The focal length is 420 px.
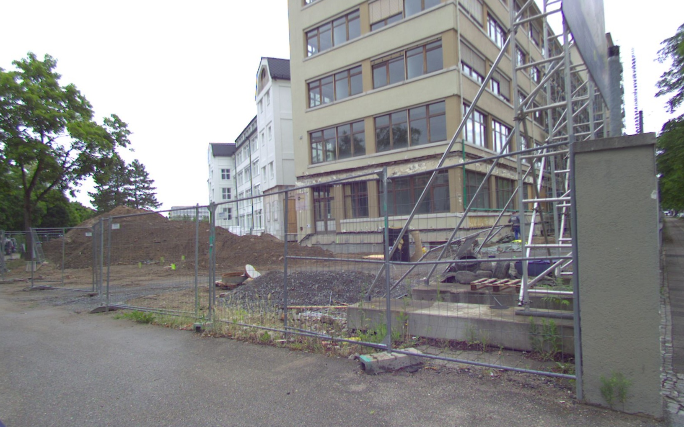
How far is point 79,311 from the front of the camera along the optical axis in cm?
948

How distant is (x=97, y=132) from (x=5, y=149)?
6.11 meters

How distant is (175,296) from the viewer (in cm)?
1043

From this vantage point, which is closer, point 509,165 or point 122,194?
point 509,165

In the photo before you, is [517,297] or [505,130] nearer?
[517,297]

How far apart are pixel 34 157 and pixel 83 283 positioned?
31.1 ft

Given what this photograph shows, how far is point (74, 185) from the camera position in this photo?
83.4ft

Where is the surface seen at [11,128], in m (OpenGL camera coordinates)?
(-17.95, 4.50, -22.20)

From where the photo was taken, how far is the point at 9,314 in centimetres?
943

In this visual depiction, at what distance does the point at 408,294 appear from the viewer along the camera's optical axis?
852 centimetres

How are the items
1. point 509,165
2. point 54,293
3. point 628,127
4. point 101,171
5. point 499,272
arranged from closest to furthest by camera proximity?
point 628,127, point 499,272, point 54,293, point 101,171, point 509,165

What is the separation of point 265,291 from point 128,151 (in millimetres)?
19900

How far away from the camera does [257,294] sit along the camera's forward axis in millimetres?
9429

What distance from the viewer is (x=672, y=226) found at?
2.88 metres

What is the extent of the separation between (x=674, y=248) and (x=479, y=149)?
25701 mm

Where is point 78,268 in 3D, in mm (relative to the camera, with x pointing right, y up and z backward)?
(-14219, -2901, -21979)

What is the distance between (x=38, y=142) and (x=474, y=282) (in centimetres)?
2321

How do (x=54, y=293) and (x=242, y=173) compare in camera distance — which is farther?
(x=242, y=173)

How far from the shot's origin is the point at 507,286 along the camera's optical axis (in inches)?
274

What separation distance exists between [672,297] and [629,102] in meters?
1.39

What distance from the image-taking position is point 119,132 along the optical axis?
81.9 feet

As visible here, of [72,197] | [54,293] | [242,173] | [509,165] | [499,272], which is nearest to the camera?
[499,272]

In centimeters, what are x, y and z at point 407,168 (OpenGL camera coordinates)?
(412, 280, -2683)
